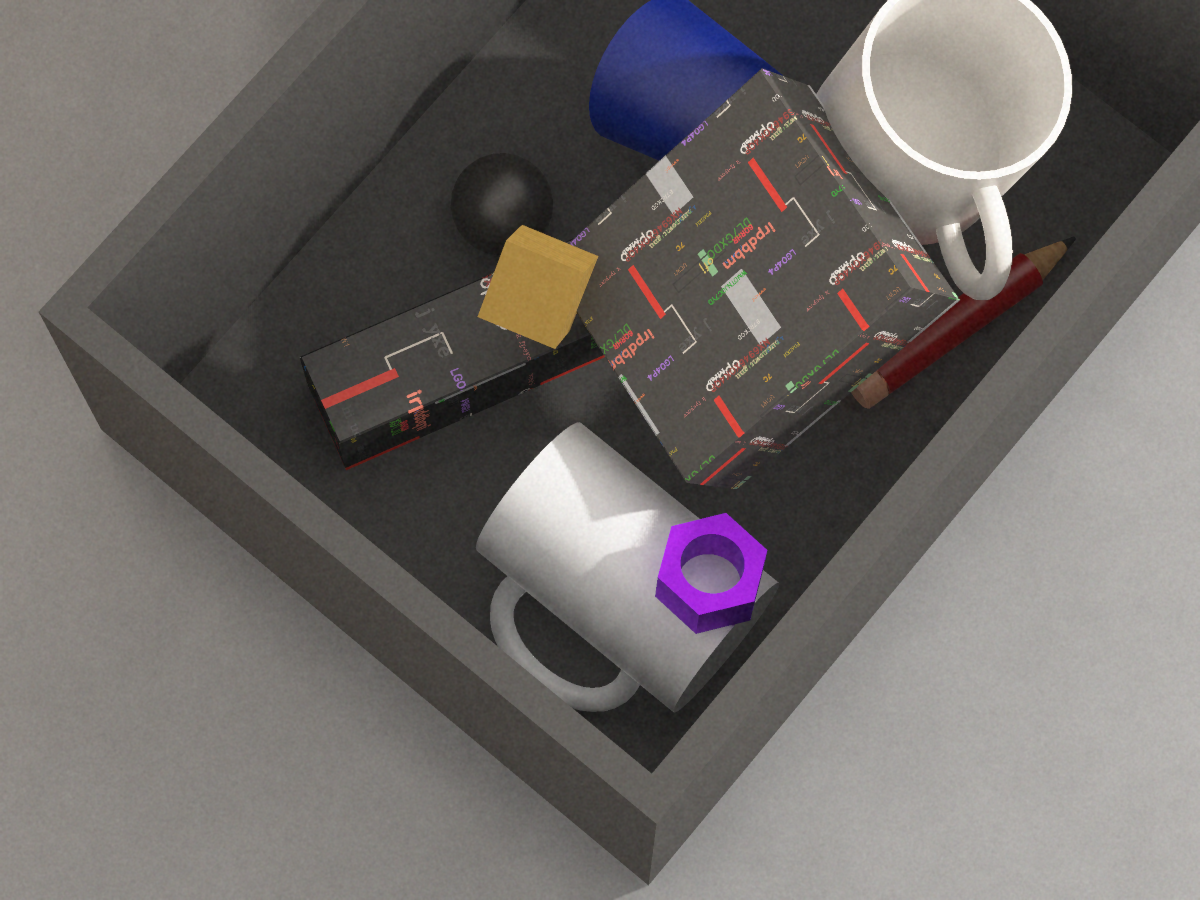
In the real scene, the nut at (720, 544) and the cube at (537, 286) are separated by twelve centimetres, point to point.
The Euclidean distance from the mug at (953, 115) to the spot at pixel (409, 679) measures thirty-two centimetres.
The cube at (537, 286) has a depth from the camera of one hundred thirty-two centimetres.
